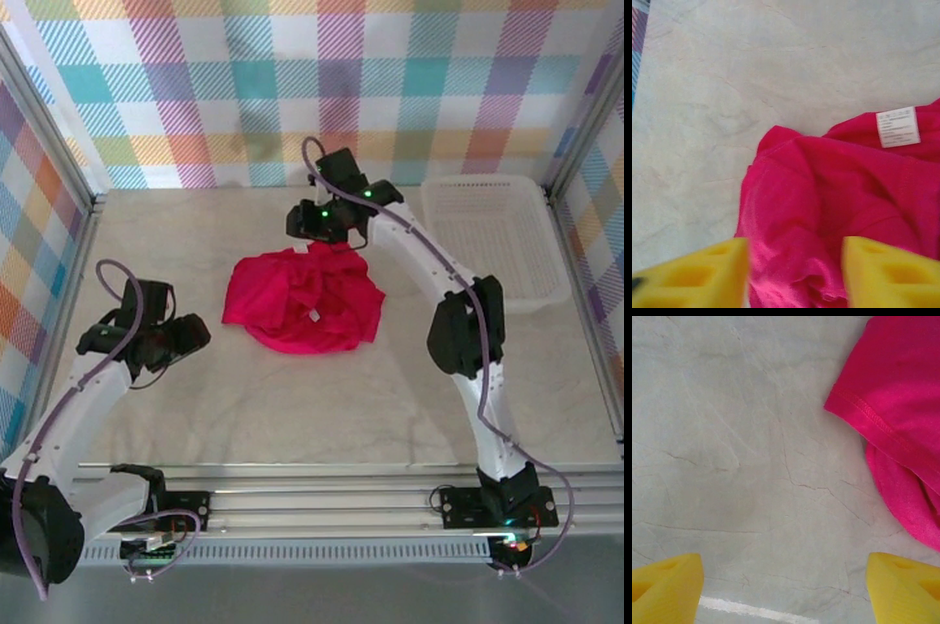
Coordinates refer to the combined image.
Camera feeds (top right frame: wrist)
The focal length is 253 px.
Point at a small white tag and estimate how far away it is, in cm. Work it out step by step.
Position in the image: (897, 127)
Edge pixels: (894, 109), (900, 145)
Span in pixels = sqrt((900 - 894)^2 + (145 - 109)^2) = 36 px
True span ≈ 3.0 cm
Depth = focal length * true span / span in pixels = 253 * 3.0 / 36 = 21.1 cm
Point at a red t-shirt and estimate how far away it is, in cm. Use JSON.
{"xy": [859, 212], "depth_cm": 18.3}
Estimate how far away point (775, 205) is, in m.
0.200
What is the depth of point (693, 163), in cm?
38.4
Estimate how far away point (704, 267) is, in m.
0.070
